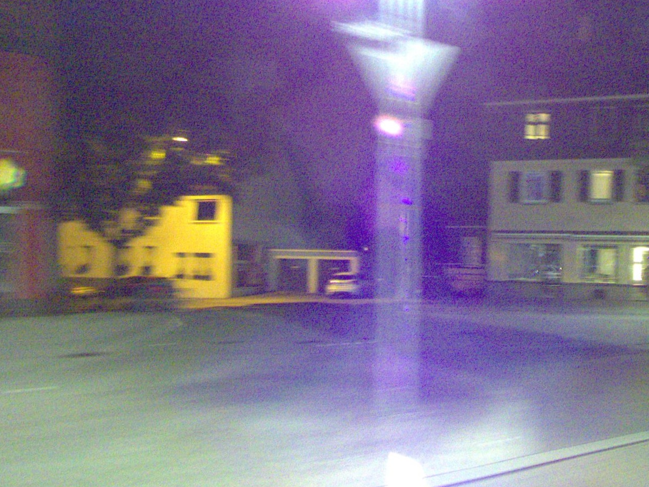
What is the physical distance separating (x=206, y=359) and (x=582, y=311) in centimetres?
1298

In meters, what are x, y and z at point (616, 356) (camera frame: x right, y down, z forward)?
(4.96, 1.84, 8.41)

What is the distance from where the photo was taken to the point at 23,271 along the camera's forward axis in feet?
46.8

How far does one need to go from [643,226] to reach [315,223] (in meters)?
45.2

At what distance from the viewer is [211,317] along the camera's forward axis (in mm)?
14439

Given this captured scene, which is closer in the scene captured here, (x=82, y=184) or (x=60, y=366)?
(x=60, y=366)

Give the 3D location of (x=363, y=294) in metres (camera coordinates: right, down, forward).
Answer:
(2.08, 2.58, 28.03)

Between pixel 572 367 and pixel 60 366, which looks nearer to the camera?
pixel 572 367

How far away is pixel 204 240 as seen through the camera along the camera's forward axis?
32811mm

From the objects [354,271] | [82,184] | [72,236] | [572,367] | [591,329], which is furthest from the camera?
[72,236]

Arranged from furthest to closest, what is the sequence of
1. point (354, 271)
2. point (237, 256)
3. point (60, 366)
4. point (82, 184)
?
point (237, 256), point (354, 271), point (82, 184), point (60, 366)

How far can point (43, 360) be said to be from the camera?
28.6ft

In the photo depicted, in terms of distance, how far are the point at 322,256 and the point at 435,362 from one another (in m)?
27.5

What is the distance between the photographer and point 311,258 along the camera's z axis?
35574 mm

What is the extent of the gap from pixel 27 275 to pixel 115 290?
9946 millimetres

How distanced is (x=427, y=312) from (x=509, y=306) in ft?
12.5

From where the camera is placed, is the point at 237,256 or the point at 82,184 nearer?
the point at 82,184

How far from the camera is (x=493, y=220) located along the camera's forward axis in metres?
26.2

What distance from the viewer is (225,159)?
906 inches

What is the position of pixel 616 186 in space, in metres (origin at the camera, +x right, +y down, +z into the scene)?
(13.90, -2.66, 23.92)

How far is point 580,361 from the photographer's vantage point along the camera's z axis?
313 inches

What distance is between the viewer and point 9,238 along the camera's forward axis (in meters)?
14.2

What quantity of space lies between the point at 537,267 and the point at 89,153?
2137 cm
